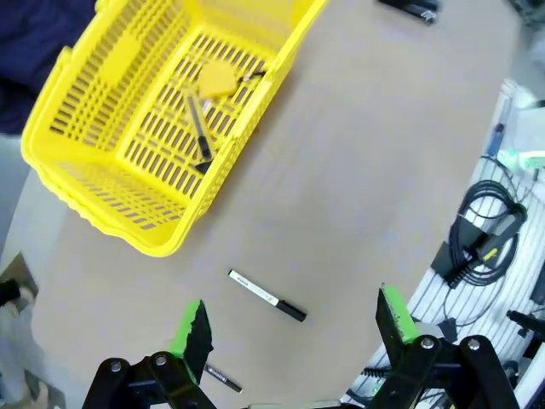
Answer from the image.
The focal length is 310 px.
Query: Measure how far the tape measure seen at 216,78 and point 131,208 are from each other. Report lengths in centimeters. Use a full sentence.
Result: The vector from the tape measure seen at 216,78 to point 131,208 has a length of 23.9 cm.
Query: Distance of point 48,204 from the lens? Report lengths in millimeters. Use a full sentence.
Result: Point 48,204 lies at roughly 1429 mm from the camera.
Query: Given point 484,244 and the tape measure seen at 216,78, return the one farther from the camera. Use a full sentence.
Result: Looking at point 484,244 and the tape measure seen at 216,78, the one further back is point 484,244.
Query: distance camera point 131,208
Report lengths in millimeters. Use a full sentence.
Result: From where the picture was taken, point 131,208 is about 339 mm away.
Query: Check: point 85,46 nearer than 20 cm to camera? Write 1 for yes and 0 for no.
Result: 0
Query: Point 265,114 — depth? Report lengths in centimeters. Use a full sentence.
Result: Point 265,114 appears at a camera distance of 46.5 cm.
